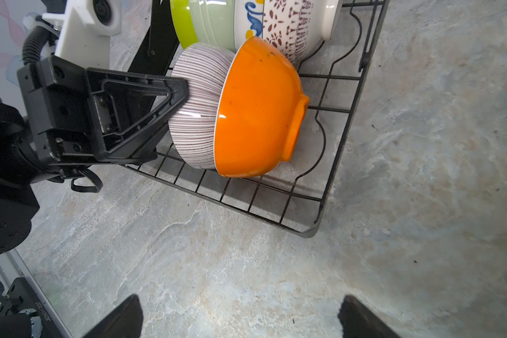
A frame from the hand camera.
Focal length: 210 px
The up/down move of the end effector in its own frame that lines it up with the pale green bowl at (213, 22) is 13.4 centimetres up.
The separation between the fingertips and the orange bowl at (258, 107) measures 13.1 centimetres.
The straight-line distance between the gripper tips and the white ribbed bowl at (197, 107) is 14.1 centimetres.
The lateral move that lines the hand up with the pale green bowl at (213, 22) is 3.4 centimetres to the left.
